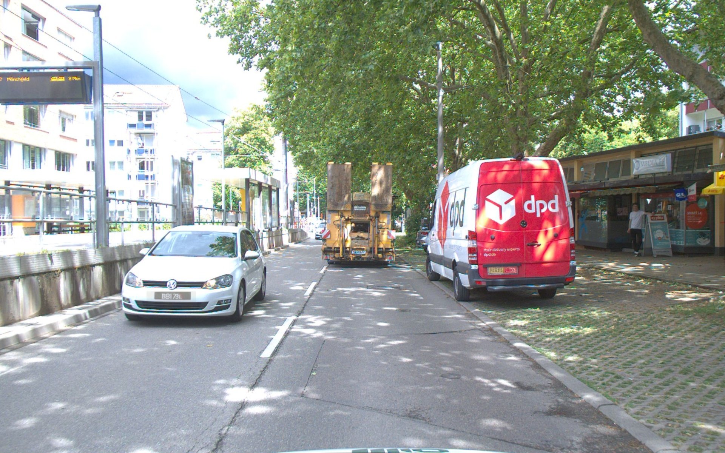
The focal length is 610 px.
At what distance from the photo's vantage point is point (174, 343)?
307 inches

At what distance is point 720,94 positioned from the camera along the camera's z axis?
391 inches

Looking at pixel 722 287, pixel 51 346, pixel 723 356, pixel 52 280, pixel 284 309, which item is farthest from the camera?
pixel 722 287

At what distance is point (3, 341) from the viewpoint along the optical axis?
7.16m

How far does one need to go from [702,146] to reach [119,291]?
19373 mm

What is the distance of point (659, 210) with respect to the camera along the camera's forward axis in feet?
80.9

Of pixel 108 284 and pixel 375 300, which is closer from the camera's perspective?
pixel 108 284

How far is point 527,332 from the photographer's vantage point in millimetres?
8528

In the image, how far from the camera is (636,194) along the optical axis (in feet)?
80.3

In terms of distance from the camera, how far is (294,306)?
1128 centimetres

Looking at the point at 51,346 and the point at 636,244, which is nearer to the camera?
the point at 51,346

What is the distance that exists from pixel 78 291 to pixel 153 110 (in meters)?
65.4

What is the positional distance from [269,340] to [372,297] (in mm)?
4889

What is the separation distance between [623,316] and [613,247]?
54.7ft

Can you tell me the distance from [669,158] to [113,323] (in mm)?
19035

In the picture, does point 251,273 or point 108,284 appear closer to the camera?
point 251,273

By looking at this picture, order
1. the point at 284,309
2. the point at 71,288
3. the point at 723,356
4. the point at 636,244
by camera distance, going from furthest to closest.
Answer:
1. the point at 636,244
2. the point at 284,309
3. the point at 71,288
4. the point at 723,356

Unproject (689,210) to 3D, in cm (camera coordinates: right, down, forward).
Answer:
(1069, -38, 2028)

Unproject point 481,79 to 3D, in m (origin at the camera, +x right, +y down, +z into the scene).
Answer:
(3.02, -3.64, 16.31)

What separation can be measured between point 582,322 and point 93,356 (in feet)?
22.0

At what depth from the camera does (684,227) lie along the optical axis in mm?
20617

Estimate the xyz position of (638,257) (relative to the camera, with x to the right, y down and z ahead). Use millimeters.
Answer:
(8961, 1104, 20238)

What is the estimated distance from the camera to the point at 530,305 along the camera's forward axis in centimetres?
1109
